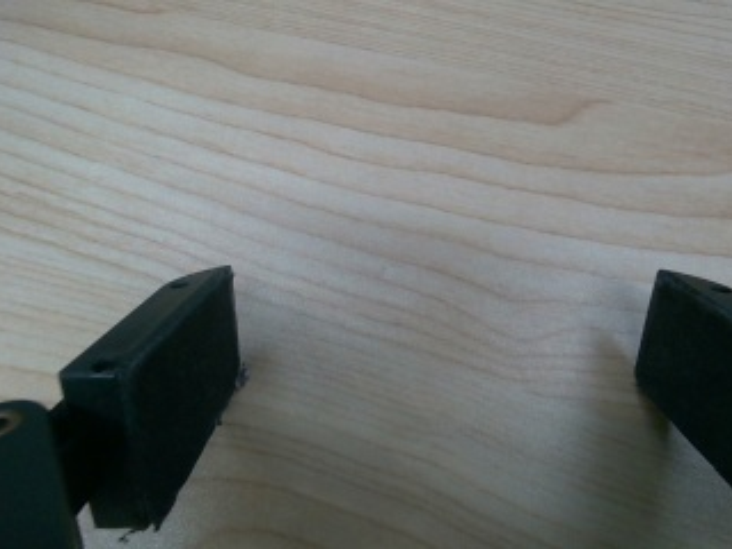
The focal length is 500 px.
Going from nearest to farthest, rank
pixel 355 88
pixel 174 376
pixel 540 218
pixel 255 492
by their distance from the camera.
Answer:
pixel 174 376 < pixel 255 492 < pixel 540 218 < pixel 355 88

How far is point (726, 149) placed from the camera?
124 millimetres

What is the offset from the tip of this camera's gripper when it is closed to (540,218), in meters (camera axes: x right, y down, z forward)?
(0.028, -0.020, 0.005)

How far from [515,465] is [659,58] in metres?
0.124

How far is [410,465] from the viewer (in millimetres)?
94

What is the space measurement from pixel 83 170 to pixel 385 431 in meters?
0.101

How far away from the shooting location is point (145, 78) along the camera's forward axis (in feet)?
0.476

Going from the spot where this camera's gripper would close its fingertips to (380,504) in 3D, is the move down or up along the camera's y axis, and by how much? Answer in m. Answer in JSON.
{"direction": "down", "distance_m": 0.036}

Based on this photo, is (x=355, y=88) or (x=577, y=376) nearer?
(x=577, y=376)

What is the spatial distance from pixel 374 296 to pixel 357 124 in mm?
51

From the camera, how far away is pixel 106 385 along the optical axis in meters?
0.060

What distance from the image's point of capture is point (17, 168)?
132 millimetres

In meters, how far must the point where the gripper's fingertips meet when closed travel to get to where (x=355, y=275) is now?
0.017

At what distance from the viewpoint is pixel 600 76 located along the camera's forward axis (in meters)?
0.138

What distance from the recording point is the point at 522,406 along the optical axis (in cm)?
9.7

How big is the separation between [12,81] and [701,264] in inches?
7.48

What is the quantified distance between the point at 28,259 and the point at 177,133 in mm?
47

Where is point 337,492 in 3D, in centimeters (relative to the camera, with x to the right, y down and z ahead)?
(-0.5, 4.0, 9.2)

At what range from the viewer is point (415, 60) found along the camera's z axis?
0.144 m

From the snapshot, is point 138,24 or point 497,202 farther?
point 138,24

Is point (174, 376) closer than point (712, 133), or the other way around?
point (174, 376)

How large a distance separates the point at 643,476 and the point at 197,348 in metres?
0.083

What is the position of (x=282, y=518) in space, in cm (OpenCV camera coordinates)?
(-1.5, 4.4, 9.1)

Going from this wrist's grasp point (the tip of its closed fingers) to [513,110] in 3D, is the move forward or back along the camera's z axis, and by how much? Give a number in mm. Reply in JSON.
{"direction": "forward", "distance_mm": 22}

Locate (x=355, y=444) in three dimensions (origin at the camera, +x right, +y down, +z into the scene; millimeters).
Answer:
(-2, 33, 96)

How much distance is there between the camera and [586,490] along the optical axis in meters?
0.090

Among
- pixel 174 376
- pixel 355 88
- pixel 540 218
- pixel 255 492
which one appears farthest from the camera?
pixel 355 88
